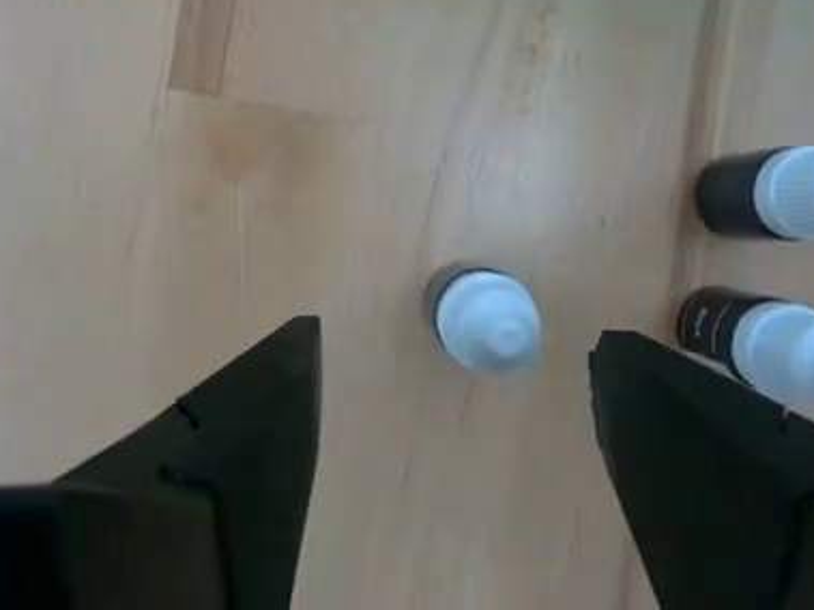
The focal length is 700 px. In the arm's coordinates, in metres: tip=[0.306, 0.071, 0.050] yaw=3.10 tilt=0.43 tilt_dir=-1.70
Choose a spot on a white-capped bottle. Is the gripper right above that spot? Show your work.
White-capped bottle: pixel (484, 314)
Spot straight below the gripper: (462, 348)
Offset right in the picture ~ 0.004 m
Offset up in the picture ~ 0.005 m
Picture right, in the arm's axes = (cos(yaw), sin(yaw)) = (cos(3.10), sin(3.10)) = (-0.999, 0.042)
Picture up, in the arm's axes = (-sin(yaw), cos(yaw)) = (-0.042, -0.999)
Move = offset right * picture right + offset up * picture up = 0.004 * (-0.999, 0.042) + 0.005 * (-0.042, -0.999) = (-0.004, -0.005) m
New position = tip + move = (0.306, 0.071) + (-0.004, -0.005) = (0.302, 0.066) m
Distance to move = sqrt((-0.004)**2 + (-0.005)**2) = 0.006 m
Lined up (within 0.02 m)? 0.006 < 0.02, so yes
